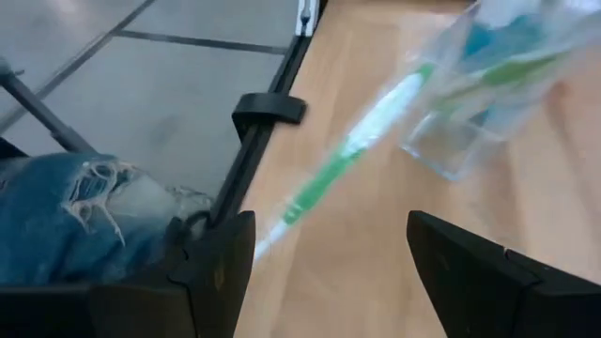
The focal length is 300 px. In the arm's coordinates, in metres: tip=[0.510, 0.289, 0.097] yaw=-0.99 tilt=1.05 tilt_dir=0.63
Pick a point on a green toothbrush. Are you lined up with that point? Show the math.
Green toothbrush: at (352, 161)
Spot straight below the gripper: (332, 289)
Gap right in the picture ≈ 0.019 m
Gap up in the picture ≈ 0.088 m
Picture right, in the arm's axes = (cos(yaw), sin(yaw)) = (cos(-0.99), sin(-0.99)) = (0.549, -0.836)
Picture up, in the arm's axes = (-sin(yaw), cos(yaw)) = (0.836, 0.549)
Move = gap right * picture right + gap up * picture up = 0.019 * (0.549, -0.836) + 0.088 * (0.836, 0.549) = (0.084, 0.032) m
Target = tip + move = (0.510, 0.289) + (0.084, 0.032) = (0.594, 0.321) m
Distance to move = sqrt(0.084^2 + 0.032^2) = 0.090 m
Lined up (within 0.02 m)? 0.090 >= 0.02, so no
